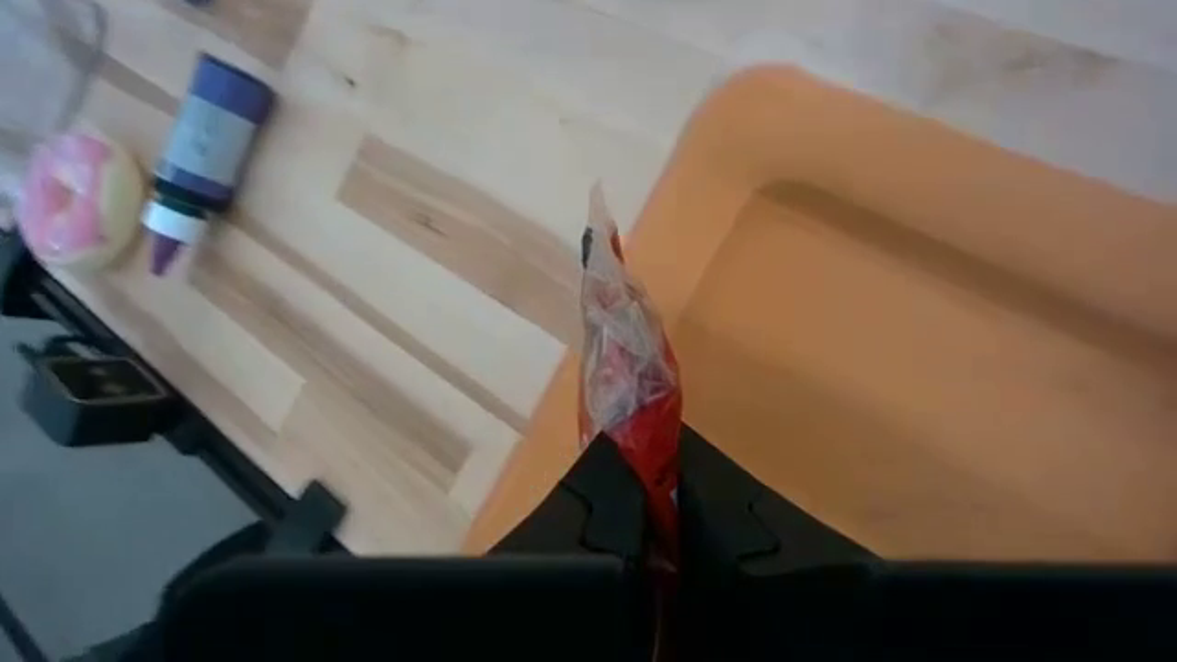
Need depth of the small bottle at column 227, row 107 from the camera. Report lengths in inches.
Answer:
12.0 in from the camera.
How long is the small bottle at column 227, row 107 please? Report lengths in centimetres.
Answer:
11.9 cm, roughly.
